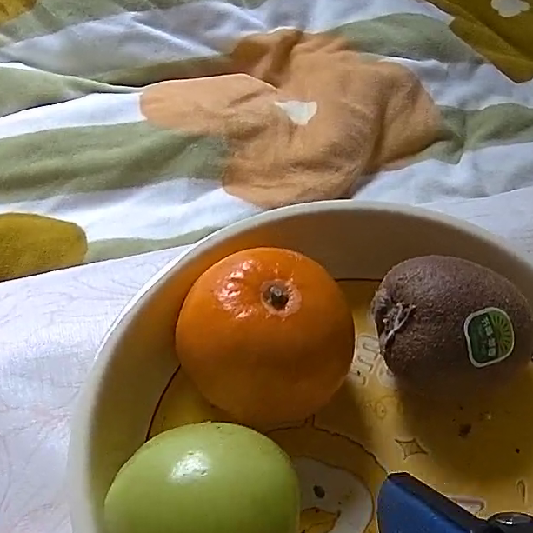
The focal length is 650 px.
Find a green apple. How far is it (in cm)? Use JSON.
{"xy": [203, 529], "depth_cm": 15.4}
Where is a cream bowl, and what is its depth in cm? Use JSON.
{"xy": [99, 395], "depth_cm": 19.8}
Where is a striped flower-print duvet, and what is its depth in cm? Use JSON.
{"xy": [21, 82], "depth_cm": 60.8}
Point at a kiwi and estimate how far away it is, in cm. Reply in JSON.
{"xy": [456, 329], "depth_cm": 19.2}
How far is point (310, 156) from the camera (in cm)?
53.7
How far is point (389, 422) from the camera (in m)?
0.219
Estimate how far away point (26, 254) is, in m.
0.498
